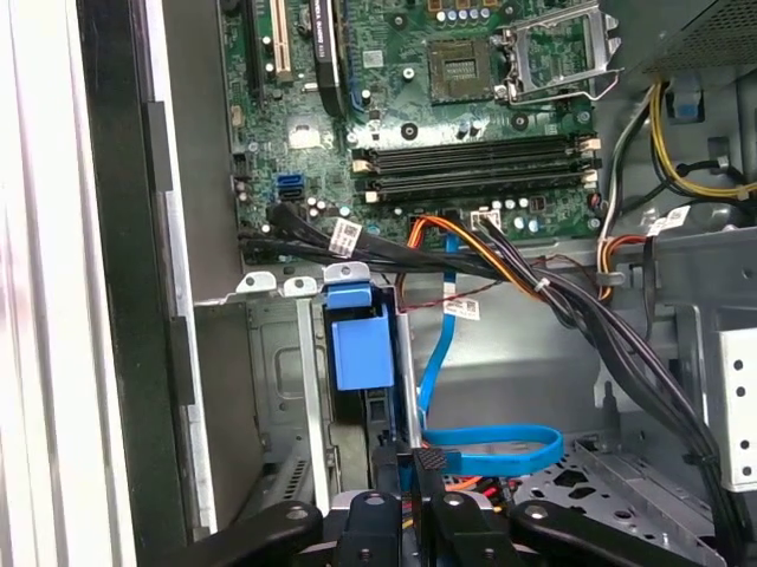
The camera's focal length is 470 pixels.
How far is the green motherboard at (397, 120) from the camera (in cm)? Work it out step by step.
Physical size: about 24.6 cm
Opposite edges: (230, 120), (591, 120)
Size in pixels = 591 - 230 = 361 px
Distance = focal length * physical size / size in pixels = 470 * 24.6 / 361 = 32.0 cm
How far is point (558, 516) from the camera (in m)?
0.105
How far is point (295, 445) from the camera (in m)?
0.332
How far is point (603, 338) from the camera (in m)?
0.234
